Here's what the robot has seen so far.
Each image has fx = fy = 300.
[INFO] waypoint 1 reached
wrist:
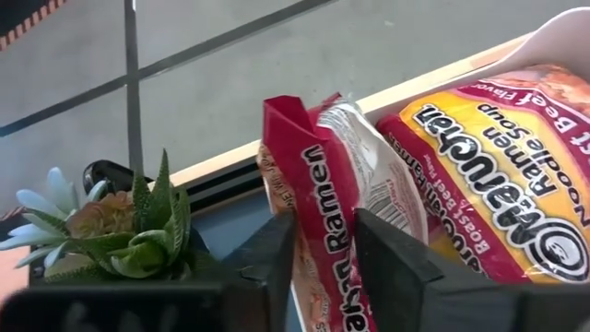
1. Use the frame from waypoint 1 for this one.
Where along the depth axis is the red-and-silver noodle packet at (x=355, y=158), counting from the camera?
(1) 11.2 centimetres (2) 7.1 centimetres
1
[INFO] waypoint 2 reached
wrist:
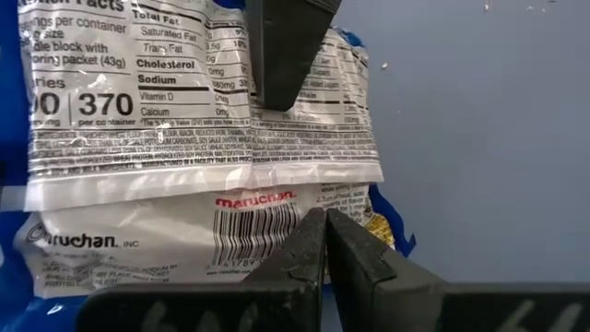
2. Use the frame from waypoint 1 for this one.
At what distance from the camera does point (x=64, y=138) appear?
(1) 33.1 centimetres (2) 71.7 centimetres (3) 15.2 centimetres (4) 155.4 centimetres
4
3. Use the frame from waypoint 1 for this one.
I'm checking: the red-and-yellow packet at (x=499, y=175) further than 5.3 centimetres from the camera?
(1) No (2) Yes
2
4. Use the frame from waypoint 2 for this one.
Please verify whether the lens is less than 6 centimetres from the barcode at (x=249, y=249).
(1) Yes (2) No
2
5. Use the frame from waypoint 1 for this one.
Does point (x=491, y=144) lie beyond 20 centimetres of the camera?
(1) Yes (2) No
2
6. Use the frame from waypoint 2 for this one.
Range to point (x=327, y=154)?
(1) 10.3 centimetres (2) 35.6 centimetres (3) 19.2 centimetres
1
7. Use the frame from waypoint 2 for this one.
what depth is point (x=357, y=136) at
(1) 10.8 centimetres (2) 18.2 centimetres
1
